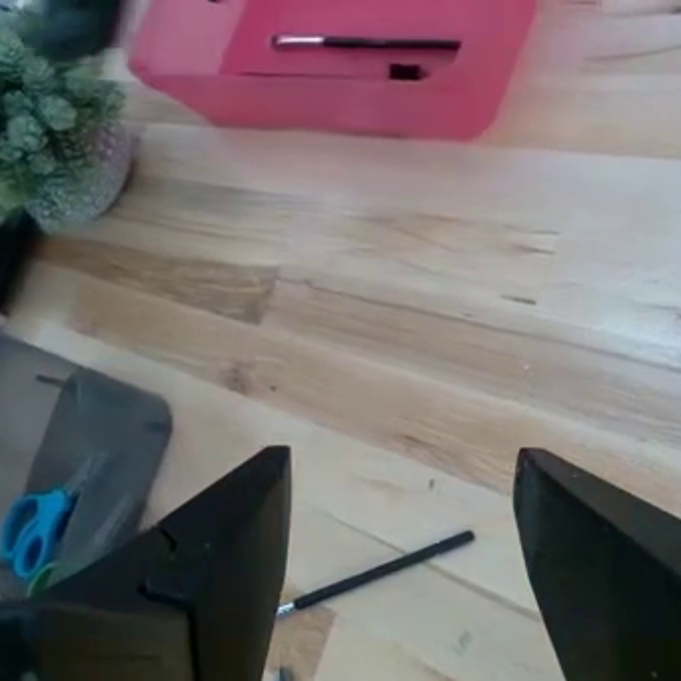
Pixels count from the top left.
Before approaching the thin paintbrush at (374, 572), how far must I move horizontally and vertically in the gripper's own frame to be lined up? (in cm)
0.4 centimetres to the right, 16.0 centimetres down.
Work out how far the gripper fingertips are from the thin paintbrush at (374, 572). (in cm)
24.0 centimetres.
